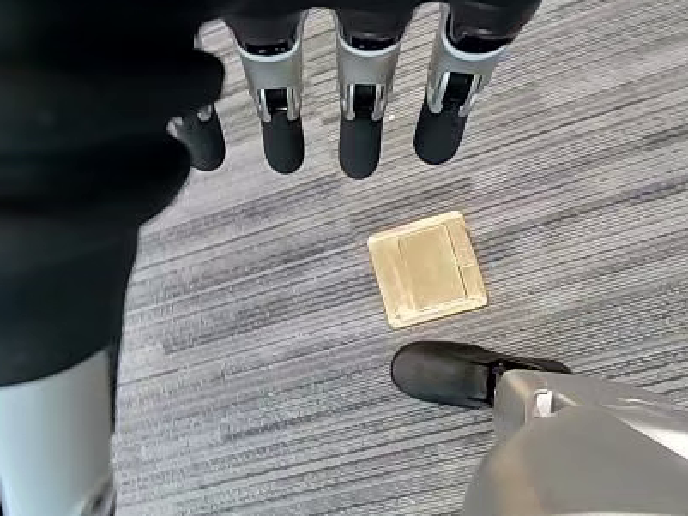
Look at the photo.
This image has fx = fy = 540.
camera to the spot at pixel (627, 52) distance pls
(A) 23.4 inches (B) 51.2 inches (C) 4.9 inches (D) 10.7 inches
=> (A) 23.4 inches
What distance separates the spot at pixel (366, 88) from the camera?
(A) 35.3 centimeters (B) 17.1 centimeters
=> (B) 17.1 centimeters
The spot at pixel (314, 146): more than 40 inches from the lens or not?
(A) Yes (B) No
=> (B) No
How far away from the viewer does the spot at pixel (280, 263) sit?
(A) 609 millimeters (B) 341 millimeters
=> (A) 609 millimeters
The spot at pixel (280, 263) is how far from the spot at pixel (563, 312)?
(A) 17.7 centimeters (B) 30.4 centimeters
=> (B) 30.4 centimeters
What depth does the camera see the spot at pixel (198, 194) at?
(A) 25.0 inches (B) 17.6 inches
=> (A) 25.0 inches
